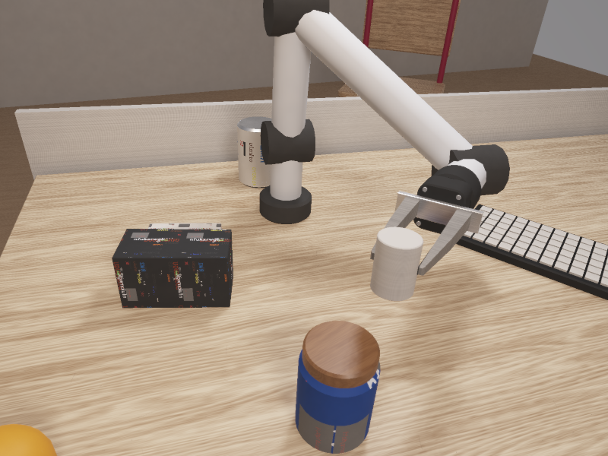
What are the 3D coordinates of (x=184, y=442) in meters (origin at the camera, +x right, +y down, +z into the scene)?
(-0.105, 0.188, 0.399)

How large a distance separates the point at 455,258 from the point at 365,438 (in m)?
0.332

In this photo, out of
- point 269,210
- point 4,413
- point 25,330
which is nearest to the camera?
point 4,413

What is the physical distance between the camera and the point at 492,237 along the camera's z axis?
683 mm

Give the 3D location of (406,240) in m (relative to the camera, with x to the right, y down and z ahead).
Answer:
(0.079, 0.010, 0.355)

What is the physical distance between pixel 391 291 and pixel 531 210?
553 mm

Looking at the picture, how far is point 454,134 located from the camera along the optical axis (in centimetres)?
55.8

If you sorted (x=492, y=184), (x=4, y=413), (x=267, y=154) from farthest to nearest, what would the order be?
(x=267, y=154) > (x=492, y=184) > (x=4, y=413)

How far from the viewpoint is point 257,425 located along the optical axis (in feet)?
1.367

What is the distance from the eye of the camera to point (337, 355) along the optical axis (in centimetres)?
36.2

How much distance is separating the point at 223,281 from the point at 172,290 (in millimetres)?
61

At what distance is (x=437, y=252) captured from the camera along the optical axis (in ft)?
1.244

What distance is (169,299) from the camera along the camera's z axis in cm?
53.6

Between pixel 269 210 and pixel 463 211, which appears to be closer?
pixel 463 211

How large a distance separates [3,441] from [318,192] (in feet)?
1.928

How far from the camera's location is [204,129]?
0.885 m

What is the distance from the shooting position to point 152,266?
1.671 feet

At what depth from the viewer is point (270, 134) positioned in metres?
0.649

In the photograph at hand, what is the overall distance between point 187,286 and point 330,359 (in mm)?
233

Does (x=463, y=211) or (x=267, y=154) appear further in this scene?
(x=267, y=154)

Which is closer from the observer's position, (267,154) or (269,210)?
(267,154)

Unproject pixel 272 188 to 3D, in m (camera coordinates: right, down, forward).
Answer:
(-0.049, -0.062, 0.713)

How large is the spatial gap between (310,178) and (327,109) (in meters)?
0.172
